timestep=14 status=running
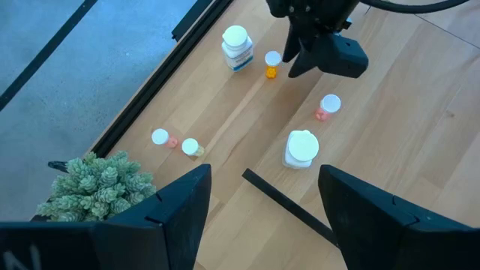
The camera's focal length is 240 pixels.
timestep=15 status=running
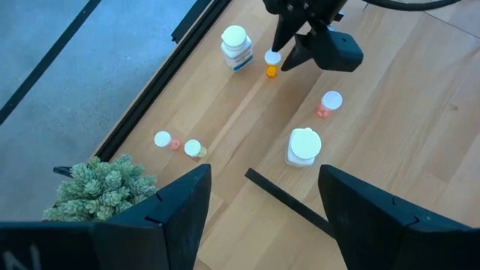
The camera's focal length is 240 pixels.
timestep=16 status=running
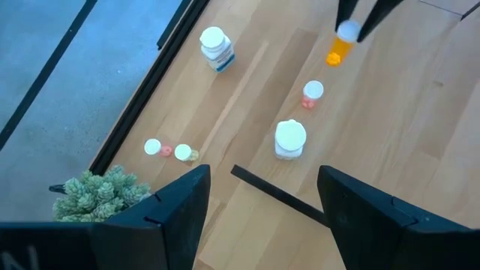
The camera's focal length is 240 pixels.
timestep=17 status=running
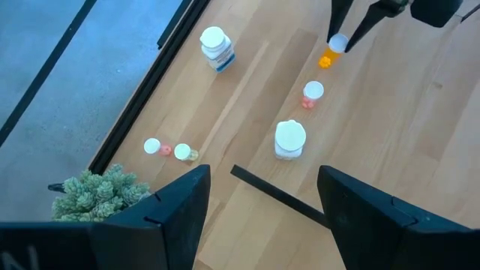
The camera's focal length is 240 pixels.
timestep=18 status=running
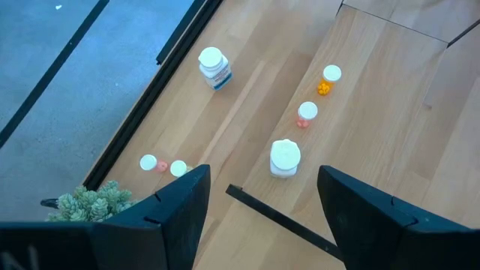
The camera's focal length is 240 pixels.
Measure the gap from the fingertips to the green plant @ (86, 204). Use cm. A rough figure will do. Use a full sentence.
The gap between the jaw tips and the green plant @ (86, 204) is about 34 cm.
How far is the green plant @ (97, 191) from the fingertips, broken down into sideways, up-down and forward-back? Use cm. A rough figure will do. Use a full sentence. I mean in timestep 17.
The end effector reaches the green plant @ (97, 191) with its fingertips after moving 21 cm to the left, 13 cm down and 19 cm forward.
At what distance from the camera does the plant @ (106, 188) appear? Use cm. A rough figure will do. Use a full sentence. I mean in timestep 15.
The plant @ (106, 188) has a depth from the camera of 33 cm.
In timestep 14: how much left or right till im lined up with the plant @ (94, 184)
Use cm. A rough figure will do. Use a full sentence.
The TCP must translate sideways to align with the plant @ (94, 184), by 21 cm to the left.
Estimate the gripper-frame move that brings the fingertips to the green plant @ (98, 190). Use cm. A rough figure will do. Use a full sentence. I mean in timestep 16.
Expressed in the hand's own frame, the displacement to the green plant @ (98, 190) is 21 cm to the left, 13 cm down and 19 cm forward.
